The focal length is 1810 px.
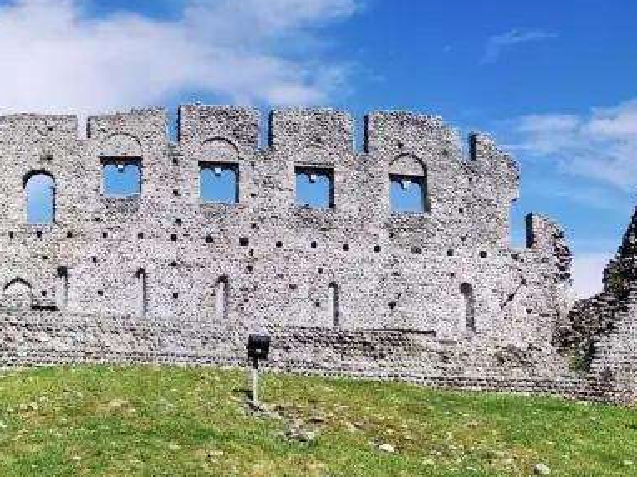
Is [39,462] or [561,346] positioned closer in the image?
[39,462]

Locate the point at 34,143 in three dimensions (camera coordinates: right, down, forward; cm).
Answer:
(-981, -327, 6235)

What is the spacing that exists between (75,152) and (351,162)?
31.6 ft

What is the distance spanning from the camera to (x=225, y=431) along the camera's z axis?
116 feet

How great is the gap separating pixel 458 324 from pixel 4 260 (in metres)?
15.8

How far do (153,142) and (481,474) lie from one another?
3089 centimetres

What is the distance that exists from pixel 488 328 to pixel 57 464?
32.9 m

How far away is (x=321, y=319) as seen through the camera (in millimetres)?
62584

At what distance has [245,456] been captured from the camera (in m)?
33.5

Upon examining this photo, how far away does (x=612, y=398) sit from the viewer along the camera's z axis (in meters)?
44.2

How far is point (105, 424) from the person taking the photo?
35.0 metres

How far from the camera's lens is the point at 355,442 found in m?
35.5

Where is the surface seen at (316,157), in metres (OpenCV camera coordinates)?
(-0.06, -2.85, 63.41)

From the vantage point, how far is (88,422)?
35.1 m

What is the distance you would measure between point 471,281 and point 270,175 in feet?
26.2

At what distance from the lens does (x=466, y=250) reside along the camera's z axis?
64.1m

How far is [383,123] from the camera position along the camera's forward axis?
64.5 meters

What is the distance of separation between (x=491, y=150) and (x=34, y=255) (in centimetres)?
1670

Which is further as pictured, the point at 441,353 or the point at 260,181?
the point at 260,181

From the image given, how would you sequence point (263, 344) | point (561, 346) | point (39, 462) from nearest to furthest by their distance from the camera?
point (39, 462) < point (263, 344) < point (561, 346)

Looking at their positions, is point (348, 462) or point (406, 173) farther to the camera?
point (406, 173)

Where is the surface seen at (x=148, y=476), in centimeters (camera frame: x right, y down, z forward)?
(-291, 407, 3125)

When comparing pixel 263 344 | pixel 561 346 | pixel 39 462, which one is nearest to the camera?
pixel 39 462
